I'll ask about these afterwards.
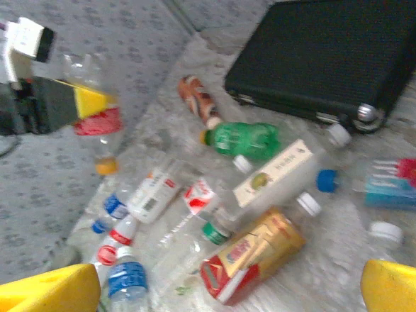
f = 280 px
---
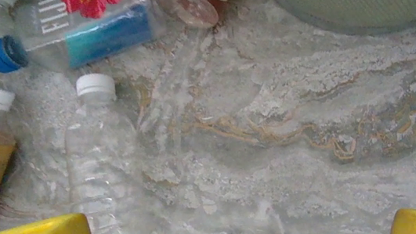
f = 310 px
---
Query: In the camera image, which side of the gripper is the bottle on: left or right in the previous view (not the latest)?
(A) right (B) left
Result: B
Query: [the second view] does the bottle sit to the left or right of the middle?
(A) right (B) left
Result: B
